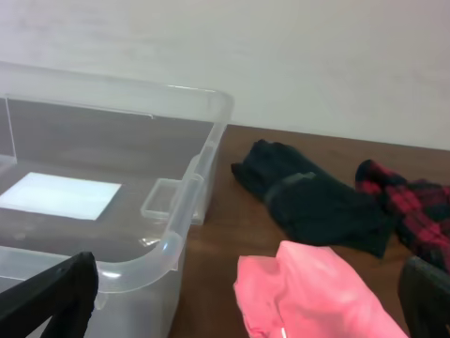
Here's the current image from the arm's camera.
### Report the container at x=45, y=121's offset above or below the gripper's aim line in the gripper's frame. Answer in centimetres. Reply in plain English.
The up/down move of the end effector in its own frame that lines it up with the container at x=45, y=121 is 3.6 centimetres down.

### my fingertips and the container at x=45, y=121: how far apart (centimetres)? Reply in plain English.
Distance is 40.2 centimetres.

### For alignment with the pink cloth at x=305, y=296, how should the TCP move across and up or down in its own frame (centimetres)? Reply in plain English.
It's 4.6 centimetres to the right and 12.6 centimetres down in the gripper's frame.

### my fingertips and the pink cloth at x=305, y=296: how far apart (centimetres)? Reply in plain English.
Distance is 17.3 centimetres.

